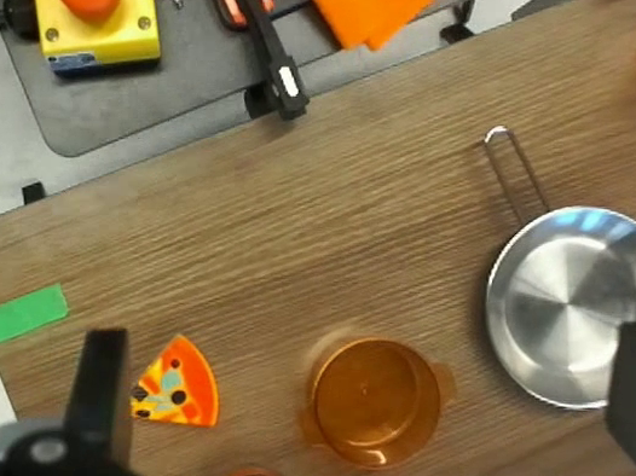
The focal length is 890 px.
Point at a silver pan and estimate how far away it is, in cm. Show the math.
Location: (583, 273)
Opposite edges: (496, 351), (599, 208)
Size in pixels = sqrt((599 - 496)^2 + (351 - 208)^2) = 176 px
Physical size ≈ 11.9 cm
Distance = focal length * physical size / size in pixels = 890 * 11.9 / 176 = 60.2 cm
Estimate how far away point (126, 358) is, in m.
0.144
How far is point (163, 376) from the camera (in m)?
0.600
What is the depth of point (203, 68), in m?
0.599
